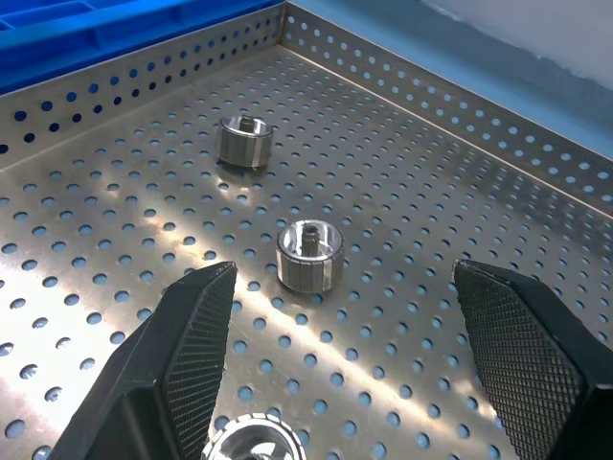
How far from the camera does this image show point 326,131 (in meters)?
0.346

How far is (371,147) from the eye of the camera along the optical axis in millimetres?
342

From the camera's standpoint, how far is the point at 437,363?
211 millimetres

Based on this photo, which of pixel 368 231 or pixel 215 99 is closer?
pixel 368 231

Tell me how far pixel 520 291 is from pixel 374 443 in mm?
134

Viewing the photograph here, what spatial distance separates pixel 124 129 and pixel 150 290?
14.4 cm

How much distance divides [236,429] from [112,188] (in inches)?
6.73

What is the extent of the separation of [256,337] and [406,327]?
0.089 meters

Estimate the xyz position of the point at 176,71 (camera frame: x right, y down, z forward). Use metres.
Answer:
(-0.104, -0.133, 0.315)

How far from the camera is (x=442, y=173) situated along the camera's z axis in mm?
339

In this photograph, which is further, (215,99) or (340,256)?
(215,99)

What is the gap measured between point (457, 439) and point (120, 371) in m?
0.183

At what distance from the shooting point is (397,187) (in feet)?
1.024

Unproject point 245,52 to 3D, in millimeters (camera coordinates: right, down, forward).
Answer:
(-56, -180, 382)

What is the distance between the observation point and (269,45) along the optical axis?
0.411 m

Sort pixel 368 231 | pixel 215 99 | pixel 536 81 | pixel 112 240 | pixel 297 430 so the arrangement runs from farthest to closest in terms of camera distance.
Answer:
pixel 536 81
pixel 215 99
pixel 368 231
pixel 112 240
pixel 297 430

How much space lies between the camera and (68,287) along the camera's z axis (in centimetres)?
19.3

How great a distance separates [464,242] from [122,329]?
0.776 ft

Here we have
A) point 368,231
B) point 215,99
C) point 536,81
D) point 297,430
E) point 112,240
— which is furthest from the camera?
point 536,81

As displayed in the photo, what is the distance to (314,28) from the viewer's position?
0.395 m

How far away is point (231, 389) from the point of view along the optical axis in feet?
0.591

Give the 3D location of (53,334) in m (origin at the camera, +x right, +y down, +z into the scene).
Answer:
(-0.117, 0.049, 0.177)

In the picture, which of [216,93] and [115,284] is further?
[216,93]
